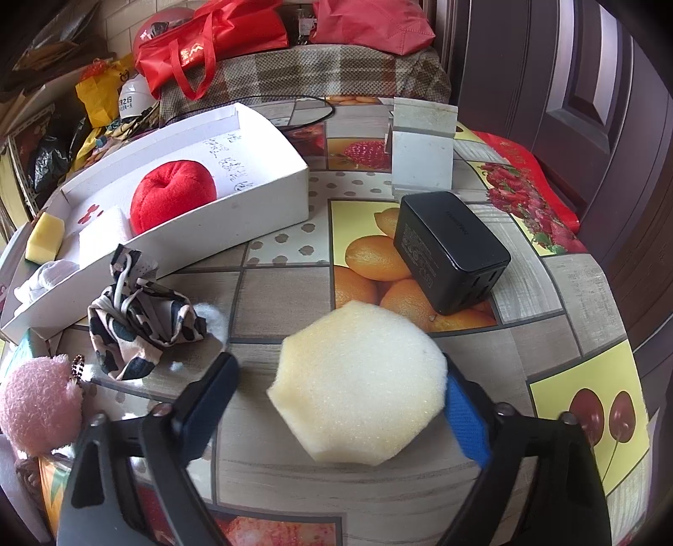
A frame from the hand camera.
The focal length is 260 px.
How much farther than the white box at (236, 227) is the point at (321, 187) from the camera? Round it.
Around 6 cm
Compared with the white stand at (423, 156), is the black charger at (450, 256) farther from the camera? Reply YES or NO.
NO
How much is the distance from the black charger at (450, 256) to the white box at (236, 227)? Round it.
Around 12 cm
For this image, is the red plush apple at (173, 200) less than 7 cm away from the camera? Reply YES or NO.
NO
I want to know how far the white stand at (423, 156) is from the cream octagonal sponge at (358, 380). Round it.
Around 19 cm
